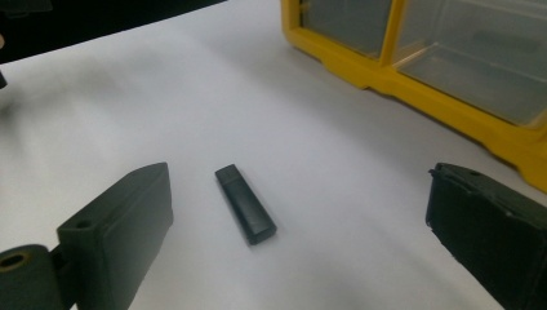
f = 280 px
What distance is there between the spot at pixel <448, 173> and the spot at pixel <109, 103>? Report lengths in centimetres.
Around 30.1 cm.
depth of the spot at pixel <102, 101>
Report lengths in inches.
Around 11.3 in.
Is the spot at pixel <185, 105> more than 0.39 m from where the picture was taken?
no
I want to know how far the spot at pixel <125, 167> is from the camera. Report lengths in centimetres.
It's roughly 22.0 cm from the lens.
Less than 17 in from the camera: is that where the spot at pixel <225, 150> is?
yes
